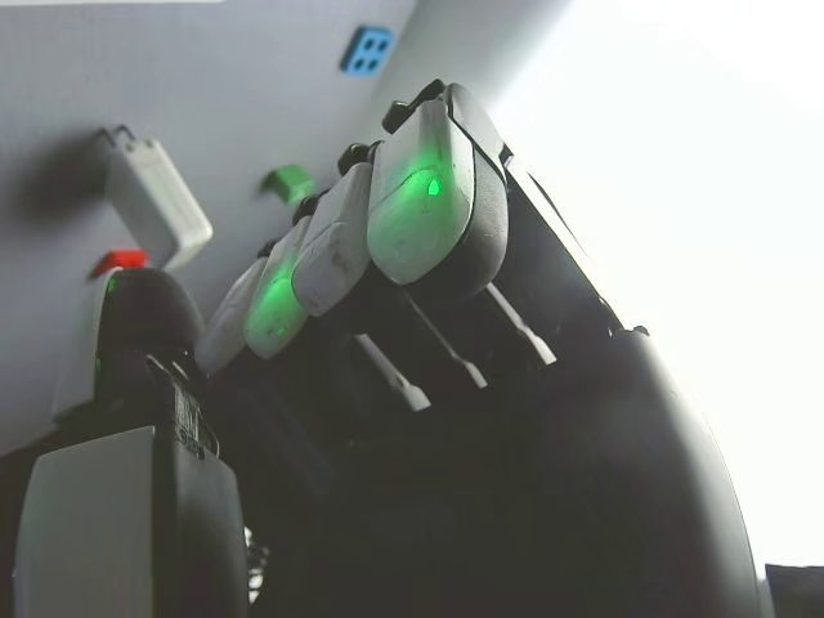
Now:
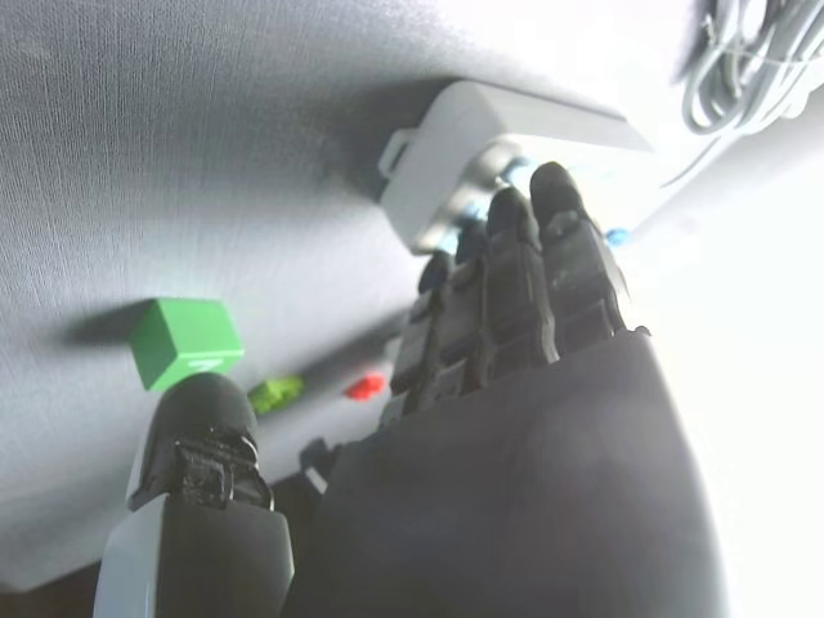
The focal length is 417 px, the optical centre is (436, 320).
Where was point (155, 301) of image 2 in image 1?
out of view
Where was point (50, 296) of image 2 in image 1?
out of view
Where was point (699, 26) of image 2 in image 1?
out of view
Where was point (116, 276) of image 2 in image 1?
out of view
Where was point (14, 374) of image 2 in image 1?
out of view
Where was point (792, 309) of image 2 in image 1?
[581, 128]
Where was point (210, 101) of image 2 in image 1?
out of view
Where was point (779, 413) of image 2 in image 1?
[587, 240]
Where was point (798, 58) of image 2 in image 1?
out of view
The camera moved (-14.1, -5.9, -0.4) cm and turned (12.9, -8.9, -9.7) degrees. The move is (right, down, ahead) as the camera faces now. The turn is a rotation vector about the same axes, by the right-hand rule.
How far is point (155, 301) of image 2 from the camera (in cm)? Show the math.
In image 1: out of view, so can't triangulate
Estimated depth ≈ 16.5 cm
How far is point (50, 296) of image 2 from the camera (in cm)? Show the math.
In image 1: out of view, so can't triangulate
Estimated depth ≈ 13.7 cm
